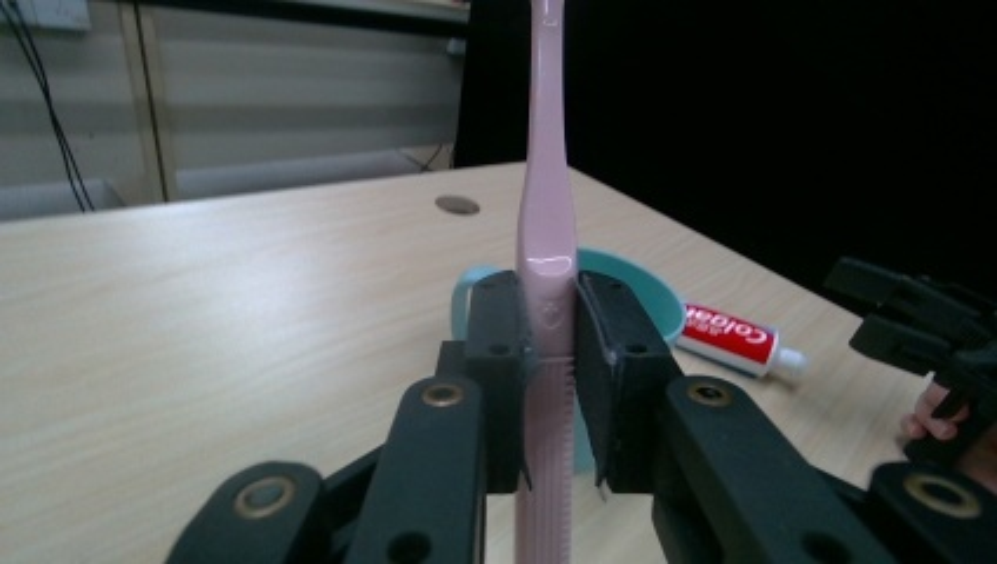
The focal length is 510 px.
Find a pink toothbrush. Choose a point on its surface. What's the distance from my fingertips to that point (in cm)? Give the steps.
Where the fingertips would meet: at (542, 316), depth ~ 11.4 cm
Pink toothbrush: at (546, 236), depth ~ 9.8 cm
Forward = object depth - fingertip depth = 9.8 - 11.4 = -1.6 cm
Right of the fingertips ~ 0.0 cm
Down from the fingertips ~ -1.6 cm
Total distance = sqrt(forward**2 + right**2 + down**2) = sqrt((-1.6)**2 + 0.0**2 + (-1.6)**2) = 2.3 cm
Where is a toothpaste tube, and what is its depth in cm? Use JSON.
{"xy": [734, 341], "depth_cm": 38.1}
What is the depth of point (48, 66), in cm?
104.7
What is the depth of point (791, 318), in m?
0.49
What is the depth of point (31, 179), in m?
1.10
